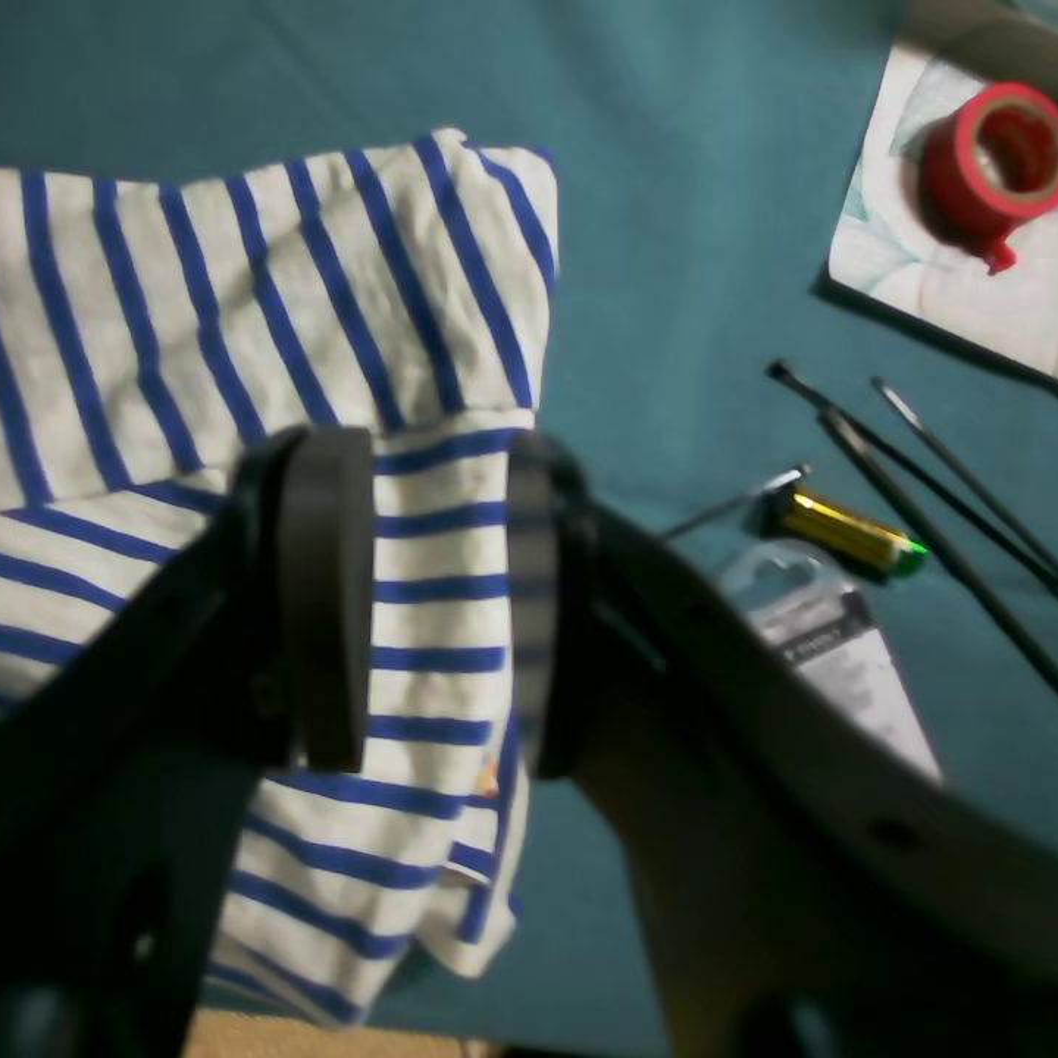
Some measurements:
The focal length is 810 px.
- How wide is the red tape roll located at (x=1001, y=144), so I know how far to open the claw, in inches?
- roughly 2.1 inches
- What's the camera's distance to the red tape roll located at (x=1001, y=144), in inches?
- roughly 11.1 inches
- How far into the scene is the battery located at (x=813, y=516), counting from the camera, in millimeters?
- roughly 253 millimeters
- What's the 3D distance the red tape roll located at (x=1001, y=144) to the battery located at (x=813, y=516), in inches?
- roughly 6.2 inches
